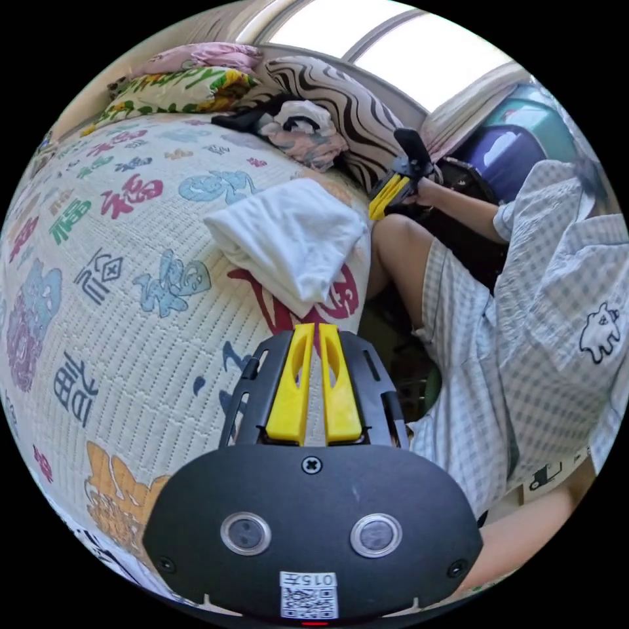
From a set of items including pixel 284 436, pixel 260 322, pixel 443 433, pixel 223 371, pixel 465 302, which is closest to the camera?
pixel 284 436

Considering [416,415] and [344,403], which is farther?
[416,415]

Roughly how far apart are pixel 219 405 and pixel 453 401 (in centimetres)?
38.9

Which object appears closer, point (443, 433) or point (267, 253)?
point (267, 253)

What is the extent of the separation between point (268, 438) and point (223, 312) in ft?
0.525

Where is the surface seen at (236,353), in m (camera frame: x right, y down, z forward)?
(-0.084, 0.034, 0.180)

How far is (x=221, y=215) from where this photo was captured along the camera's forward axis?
18.4 cm

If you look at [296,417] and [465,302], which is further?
[465,302]

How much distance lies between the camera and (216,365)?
165 mm

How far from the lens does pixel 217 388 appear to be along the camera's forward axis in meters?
0.156

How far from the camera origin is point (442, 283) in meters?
0.361

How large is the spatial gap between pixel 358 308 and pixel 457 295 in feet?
0.795

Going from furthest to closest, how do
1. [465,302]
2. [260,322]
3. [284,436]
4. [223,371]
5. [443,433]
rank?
[465,302], [443,433], [260,322], [223,371], [284,436]

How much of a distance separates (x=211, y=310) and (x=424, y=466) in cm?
21.1

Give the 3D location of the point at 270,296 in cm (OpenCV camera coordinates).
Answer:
(-5.9, -3.1, 22.8)

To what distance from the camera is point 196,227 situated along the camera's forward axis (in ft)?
0.651

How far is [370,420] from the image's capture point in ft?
0.207

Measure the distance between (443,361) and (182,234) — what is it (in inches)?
20.36

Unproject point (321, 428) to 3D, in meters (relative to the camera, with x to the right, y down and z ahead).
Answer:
(0.005, 0.130, 0.201)

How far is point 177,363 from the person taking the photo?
143 mm

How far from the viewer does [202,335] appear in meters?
0.167

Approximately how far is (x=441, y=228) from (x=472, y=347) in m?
0.485

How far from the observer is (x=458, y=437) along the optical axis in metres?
0.233
